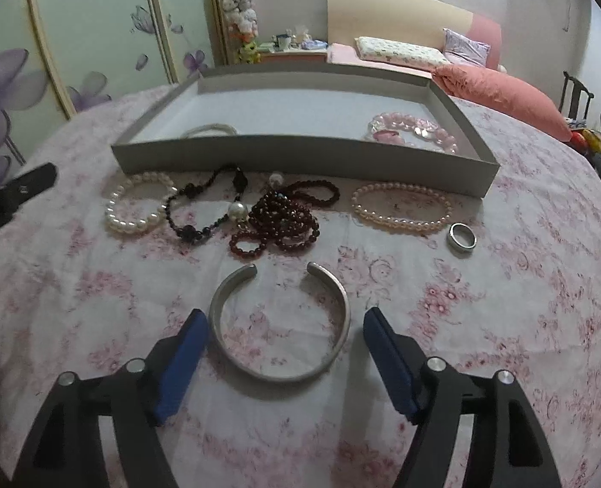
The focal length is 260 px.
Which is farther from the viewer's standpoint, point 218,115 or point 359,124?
point 218,115

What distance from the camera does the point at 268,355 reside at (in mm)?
114

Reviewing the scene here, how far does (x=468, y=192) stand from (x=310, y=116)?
167 millimetres

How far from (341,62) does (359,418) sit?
172.9 centimetres

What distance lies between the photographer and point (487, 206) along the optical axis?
0.171 m

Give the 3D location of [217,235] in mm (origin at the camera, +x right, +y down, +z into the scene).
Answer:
(-51, -6, 157)

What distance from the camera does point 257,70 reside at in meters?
0.297

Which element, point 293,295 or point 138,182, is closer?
point 293,295

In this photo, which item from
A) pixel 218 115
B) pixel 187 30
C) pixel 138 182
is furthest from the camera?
pixel 187 30

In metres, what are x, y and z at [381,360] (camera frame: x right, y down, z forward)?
(0.032, 0.044, 0.091)

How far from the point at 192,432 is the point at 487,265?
192 millimetres

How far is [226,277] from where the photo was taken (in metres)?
0.139

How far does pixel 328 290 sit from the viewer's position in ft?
0.439

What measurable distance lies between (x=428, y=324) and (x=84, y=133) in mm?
521

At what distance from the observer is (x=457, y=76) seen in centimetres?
86.6

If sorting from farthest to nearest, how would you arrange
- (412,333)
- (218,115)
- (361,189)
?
1. (218,115)
2. (361,189)
3. (412,333)

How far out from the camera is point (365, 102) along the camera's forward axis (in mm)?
271

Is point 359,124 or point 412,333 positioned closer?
point 412,333

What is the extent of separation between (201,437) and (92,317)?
101mm

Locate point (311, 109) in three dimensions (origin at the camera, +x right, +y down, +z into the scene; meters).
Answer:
(0.013, -0.146, 0.258)

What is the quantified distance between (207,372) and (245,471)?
51mm

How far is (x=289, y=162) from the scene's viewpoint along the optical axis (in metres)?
0.180

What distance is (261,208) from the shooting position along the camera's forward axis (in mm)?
160
